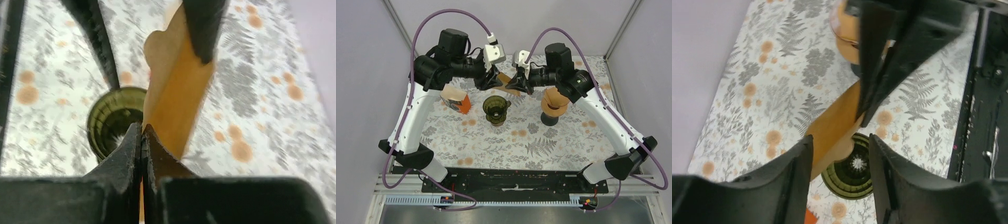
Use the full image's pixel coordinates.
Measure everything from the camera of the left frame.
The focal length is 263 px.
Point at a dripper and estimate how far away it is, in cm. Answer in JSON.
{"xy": [111, 117], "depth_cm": 34.8}
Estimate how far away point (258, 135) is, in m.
0.570
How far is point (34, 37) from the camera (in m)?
0.571
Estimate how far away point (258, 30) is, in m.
0.692
